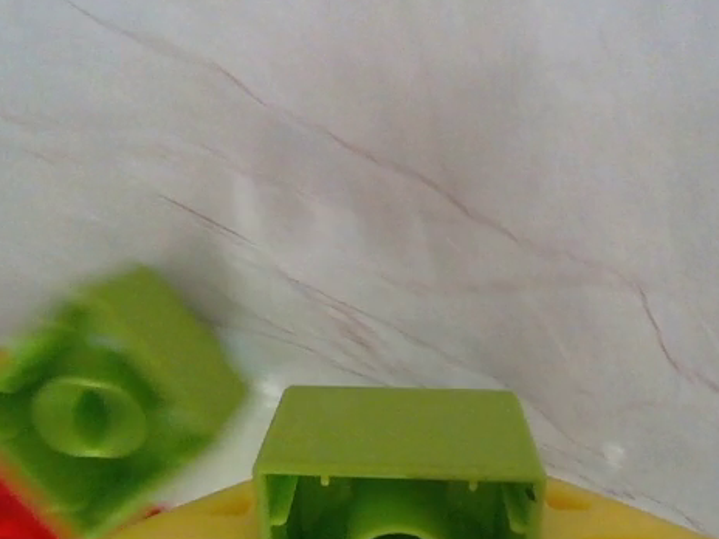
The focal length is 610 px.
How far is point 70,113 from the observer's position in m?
0.109

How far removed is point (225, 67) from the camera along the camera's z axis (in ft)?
0.338

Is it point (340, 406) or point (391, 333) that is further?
point (391, 333)

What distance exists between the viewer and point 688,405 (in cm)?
10.3

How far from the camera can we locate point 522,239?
102 millimetres

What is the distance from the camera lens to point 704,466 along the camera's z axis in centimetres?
10.5

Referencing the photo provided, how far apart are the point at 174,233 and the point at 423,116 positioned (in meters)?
0.049

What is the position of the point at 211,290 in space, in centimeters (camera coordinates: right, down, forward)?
(-2.7, 0.4, 11.2)

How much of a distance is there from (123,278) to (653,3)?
0.093 m

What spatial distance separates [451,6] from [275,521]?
0.079 meters

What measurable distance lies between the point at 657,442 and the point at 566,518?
0.042m

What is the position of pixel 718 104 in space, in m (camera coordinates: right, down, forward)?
(0.056, -0.026, 0.093)

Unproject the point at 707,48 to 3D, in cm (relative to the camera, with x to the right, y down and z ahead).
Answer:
(5.4, -3.4, 9.2)

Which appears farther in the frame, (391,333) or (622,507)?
(391,333)

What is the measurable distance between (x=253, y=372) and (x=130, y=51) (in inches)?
2.35

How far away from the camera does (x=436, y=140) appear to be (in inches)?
3.95

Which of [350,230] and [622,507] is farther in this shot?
[350,230]

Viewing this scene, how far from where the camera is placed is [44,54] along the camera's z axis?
0.107m

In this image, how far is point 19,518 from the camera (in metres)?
0.103

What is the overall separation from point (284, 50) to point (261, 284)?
0.040 m

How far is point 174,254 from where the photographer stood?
0.111 metres
